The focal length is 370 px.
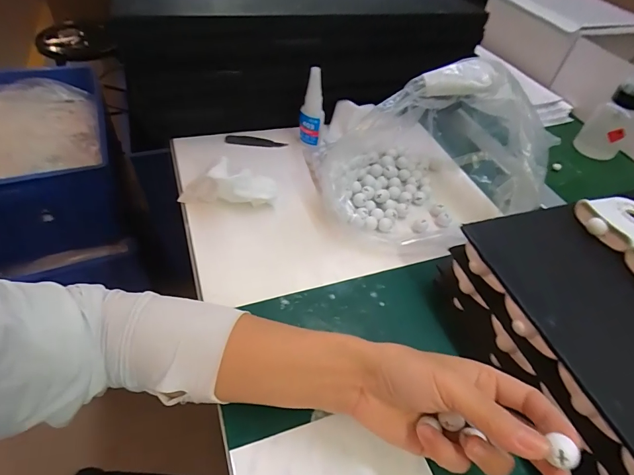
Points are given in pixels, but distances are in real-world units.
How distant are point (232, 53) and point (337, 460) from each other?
44.2 cm

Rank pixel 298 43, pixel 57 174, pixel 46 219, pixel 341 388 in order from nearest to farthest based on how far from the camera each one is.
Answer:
pixel 341 388, pixel 298 43, pixel 57 174, pixel 46 219

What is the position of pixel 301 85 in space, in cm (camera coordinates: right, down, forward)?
(-2.1, -20.4, 50.0)

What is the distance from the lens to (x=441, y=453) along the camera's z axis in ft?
0.765

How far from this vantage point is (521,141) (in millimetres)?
406

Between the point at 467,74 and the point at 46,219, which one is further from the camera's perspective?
the point at 46,219

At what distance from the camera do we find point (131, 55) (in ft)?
1.366

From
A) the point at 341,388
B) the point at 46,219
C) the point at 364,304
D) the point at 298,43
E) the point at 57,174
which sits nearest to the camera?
the point at 341,388

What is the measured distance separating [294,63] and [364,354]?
39.6cm

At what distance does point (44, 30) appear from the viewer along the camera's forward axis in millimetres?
1353

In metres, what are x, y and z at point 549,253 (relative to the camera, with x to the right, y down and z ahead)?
(0.211, 0.014, 0.340)

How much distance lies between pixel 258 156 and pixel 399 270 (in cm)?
25.3

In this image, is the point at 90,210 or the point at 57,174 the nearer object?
the point at 57,174

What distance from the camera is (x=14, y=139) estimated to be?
0.973 metres

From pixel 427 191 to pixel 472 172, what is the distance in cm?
10.0

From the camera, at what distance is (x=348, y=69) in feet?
1.759

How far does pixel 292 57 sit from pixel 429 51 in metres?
0.218

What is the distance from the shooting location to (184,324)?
291 mm

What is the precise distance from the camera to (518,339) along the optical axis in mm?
303

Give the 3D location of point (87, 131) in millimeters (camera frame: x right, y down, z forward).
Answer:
(-623, -288, 1015)

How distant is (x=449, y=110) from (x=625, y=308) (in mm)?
443

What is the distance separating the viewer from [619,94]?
1.818ft

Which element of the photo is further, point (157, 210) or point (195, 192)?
point (157, 210)
